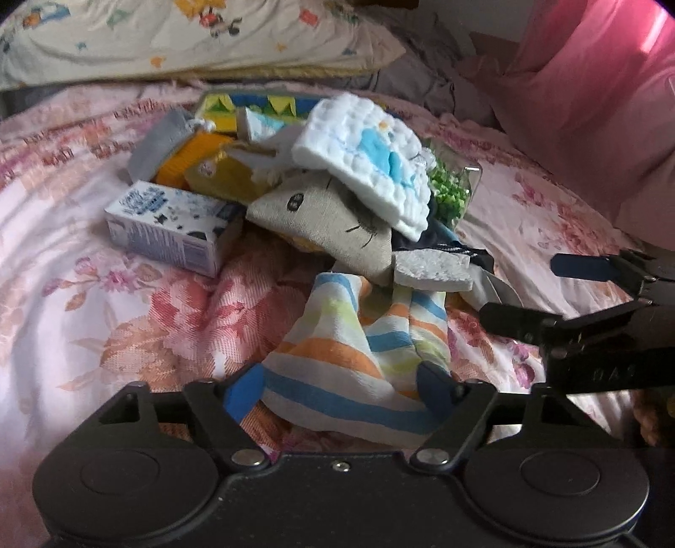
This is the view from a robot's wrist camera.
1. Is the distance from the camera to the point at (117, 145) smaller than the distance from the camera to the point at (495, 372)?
nope
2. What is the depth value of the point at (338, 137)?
20.3 cm
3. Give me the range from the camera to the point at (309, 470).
5.6 cm
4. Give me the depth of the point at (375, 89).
64.5 cm
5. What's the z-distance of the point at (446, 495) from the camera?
4.8 cm
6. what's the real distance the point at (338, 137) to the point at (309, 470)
20.5 cm
